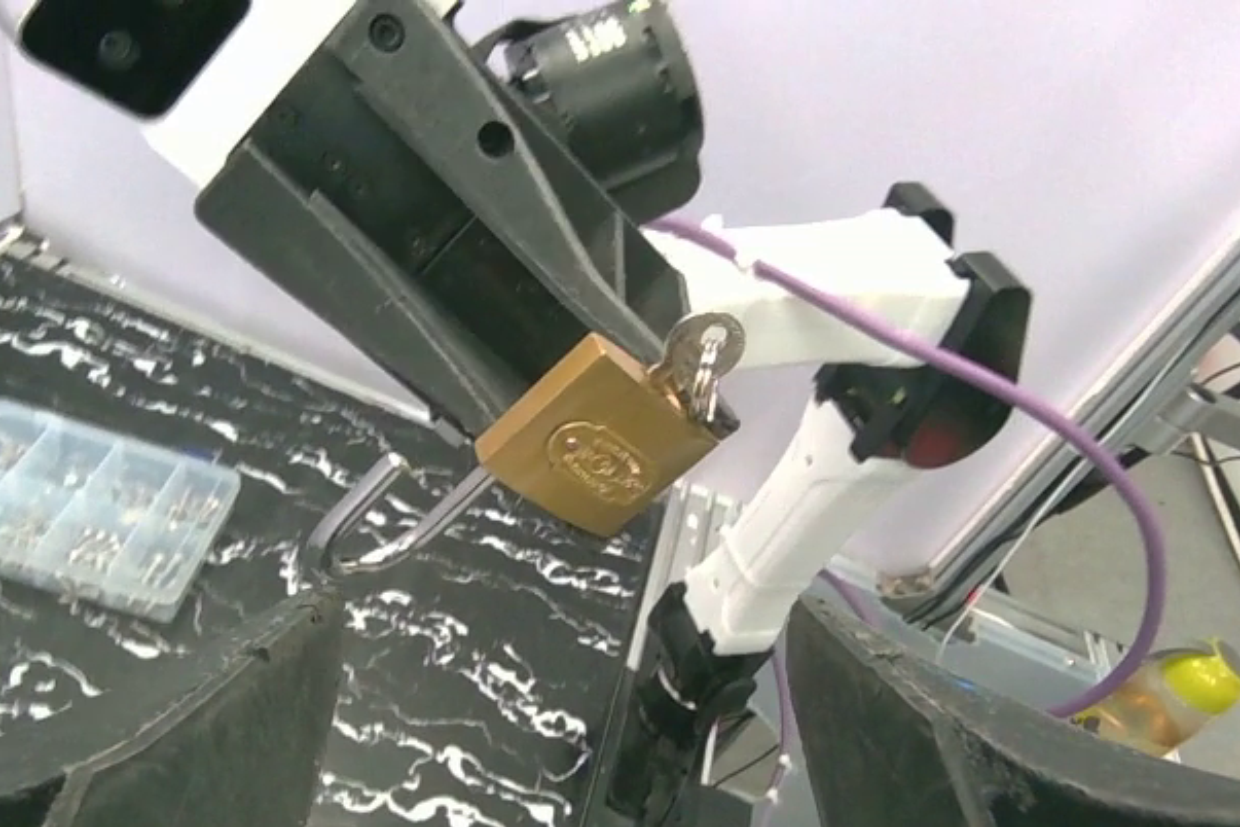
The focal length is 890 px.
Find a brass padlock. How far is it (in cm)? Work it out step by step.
Location: (599, 437)
Opposite edges: (536, 501), (659, 382)
Apparent size = √((659 − 536)² + (501 − 382)²) = 171 px
Real size ≈ 3.2 cm
Distance from the camera = focal length × real size ÷ apparent size = 890 × 3.2 ÷ 171 = 16.7 cm
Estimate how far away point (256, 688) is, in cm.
10.8
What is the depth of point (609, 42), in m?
0.281
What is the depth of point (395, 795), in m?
0.625
